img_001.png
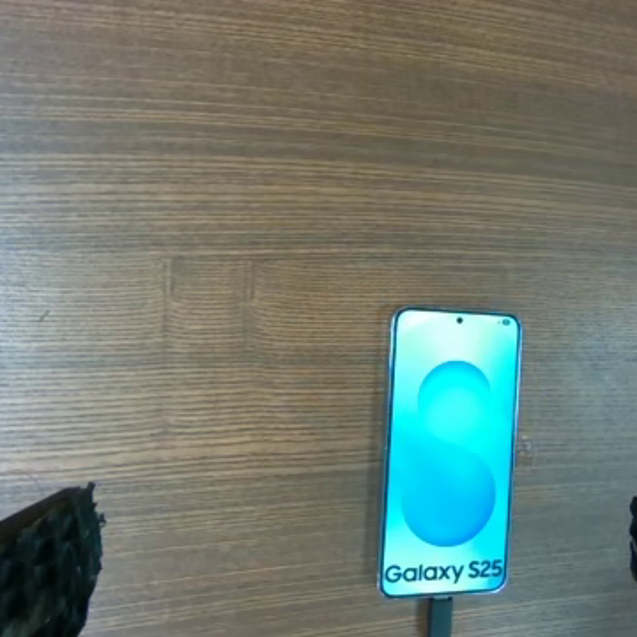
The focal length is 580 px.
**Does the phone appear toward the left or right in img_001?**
right

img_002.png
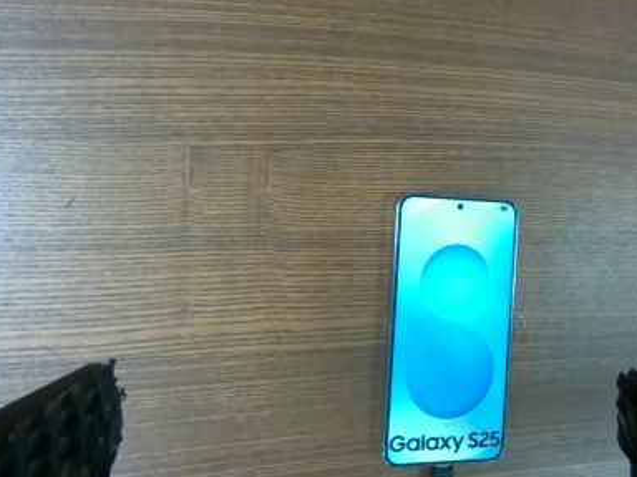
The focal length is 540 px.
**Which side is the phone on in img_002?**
right

